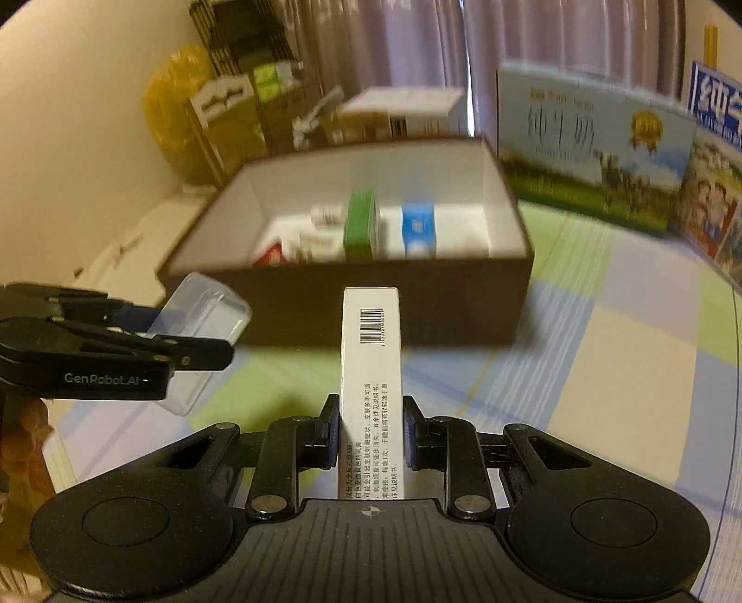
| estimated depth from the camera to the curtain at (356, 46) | 125.9 centimetres |
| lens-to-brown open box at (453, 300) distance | 27.3 centimetres |
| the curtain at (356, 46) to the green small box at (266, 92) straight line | 50.9 centimetres |
